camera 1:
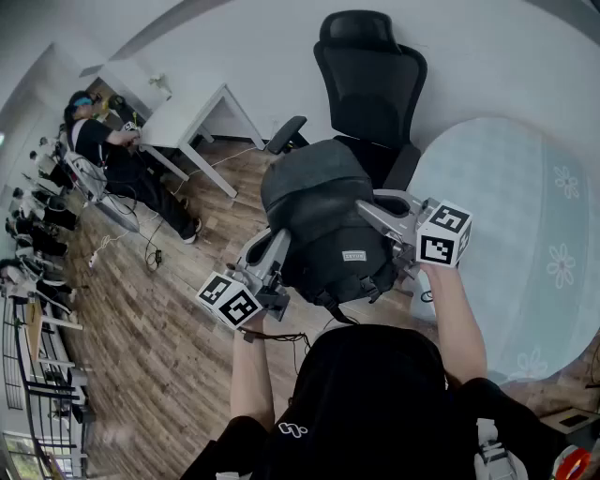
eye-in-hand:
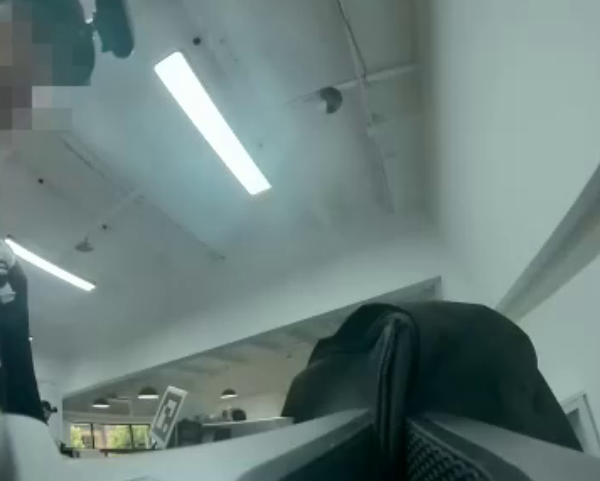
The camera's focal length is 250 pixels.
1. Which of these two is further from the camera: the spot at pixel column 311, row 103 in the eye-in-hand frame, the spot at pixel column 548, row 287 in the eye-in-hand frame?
The spot at pixel column 311, row 103 in the eye-in-hand frame
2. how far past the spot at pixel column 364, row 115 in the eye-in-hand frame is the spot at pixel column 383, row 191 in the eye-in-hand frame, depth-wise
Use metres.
~0.83 m
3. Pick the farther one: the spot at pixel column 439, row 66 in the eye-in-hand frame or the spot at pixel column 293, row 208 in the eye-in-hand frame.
The spot at pixel column 293, row 208 in the eye-in-hand frame
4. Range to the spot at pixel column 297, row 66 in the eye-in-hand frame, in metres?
~1.77 m
